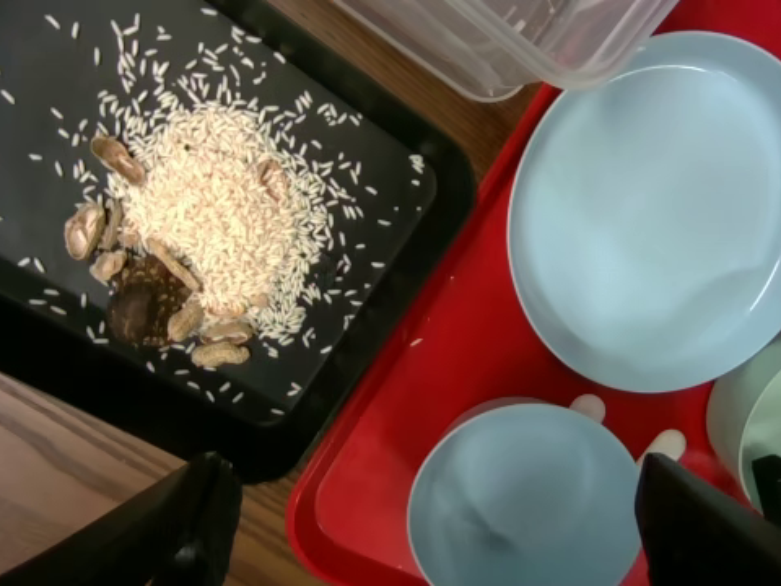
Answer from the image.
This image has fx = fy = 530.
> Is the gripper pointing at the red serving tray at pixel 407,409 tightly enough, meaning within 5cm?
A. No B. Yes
A
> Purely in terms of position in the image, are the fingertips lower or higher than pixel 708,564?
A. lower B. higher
B
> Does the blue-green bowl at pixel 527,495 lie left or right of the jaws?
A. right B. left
A
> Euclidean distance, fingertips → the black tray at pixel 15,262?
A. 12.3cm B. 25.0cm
B
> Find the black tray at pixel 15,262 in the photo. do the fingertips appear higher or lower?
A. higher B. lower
B
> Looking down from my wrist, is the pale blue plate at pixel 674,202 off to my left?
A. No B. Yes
A
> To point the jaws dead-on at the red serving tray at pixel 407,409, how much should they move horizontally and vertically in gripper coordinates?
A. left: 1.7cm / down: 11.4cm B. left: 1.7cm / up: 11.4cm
A
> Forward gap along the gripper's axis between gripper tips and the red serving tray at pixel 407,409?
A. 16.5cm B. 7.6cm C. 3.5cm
A
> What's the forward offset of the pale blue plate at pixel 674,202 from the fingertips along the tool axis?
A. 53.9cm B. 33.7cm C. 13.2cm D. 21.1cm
D
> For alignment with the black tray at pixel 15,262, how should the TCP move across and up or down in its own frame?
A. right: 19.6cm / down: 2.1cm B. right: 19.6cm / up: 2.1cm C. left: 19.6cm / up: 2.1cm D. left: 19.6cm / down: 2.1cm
D
